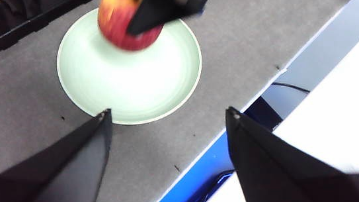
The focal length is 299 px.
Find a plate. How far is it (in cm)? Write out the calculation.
Location: (128, 67)
Edges: (57, 59), (199, 79)
Size in the image = √((199 − 57)² + (79 − 59)²) = 143 px
Real size ≈ 19.6 cm
Distance from the camera = focal length × real size / size in the image = 299 × 19.6 / 143 = 41.0 cm
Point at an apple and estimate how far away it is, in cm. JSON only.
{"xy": [126, 17], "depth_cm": 29.5}
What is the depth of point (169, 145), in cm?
38.8
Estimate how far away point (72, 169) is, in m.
0.089
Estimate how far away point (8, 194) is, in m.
0.061
